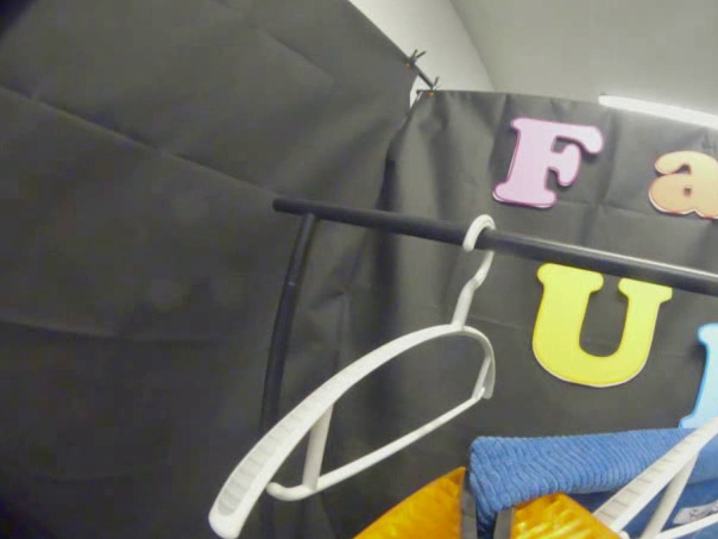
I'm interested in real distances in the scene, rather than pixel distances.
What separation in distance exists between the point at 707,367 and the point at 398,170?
100.3 cm

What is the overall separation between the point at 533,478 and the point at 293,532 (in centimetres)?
110.2

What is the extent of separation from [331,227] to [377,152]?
0.33 metres

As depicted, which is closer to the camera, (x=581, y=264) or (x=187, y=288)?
(x=581, y=264)

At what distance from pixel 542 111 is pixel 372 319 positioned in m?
0.85

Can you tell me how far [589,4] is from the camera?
1.32 m

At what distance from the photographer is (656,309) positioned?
0.65 m

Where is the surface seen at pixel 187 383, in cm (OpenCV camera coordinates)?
(-37.5, 25.5, 70.3)

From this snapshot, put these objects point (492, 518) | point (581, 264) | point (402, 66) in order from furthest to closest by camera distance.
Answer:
point (402, 66)
point (581, 264)
point (492, 518)

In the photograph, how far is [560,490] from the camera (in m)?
0.09

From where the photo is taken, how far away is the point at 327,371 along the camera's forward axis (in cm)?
94.4

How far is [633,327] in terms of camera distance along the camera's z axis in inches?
26.56

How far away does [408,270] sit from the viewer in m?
0.95

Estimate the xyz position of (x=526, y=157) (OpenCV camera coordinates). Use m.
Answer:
(0.440, -0.355, 0.924)

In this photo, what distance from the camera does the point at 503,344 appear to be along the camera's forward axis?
2.631 feet

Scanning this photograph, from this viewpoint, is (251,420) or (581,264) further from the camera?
(251,420)

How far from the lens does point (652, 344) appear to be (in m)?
0.64

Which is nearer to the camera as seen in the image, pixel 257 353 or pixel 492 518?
pixel 492 518

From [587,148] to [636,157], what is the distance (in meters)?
0.14

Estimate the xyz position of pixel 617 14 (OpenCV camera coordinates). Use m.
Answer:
(1.262, -1.671, 1.281)

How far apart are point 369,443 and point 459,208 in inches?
28.73

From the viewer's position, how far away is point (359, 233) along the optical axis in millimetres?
1015

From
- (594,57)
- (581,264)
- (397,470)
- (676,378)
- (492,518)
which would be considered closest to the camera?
(492,518)
